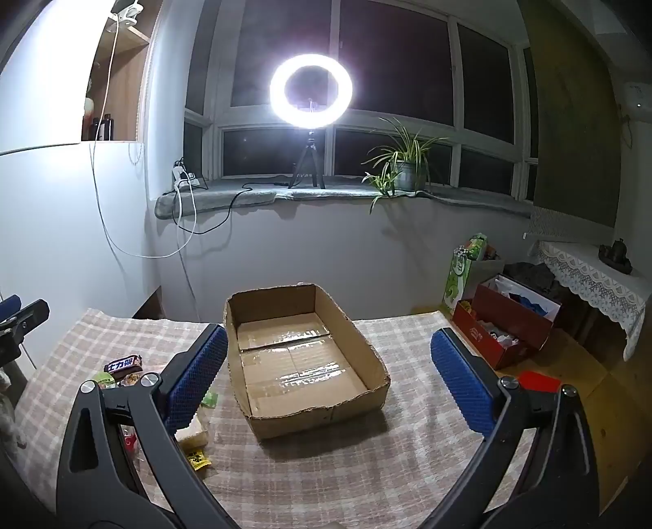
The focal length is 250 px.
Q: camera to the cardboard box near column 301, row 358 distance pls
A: About 35.1 cm.
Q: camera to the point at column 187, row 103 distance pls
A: About 94.0 cm.
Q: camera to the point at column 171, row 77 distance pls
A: About 63.2 cm.
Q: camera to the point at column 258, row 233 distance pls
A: About 75.7 cm.
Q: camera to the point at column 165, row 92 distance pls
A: About 62.8 cm.
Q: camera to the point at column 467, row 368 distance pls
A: About 7.5 cm.
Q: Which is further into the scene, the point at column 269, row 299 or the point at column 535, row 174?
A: The point at column 535, row 174.
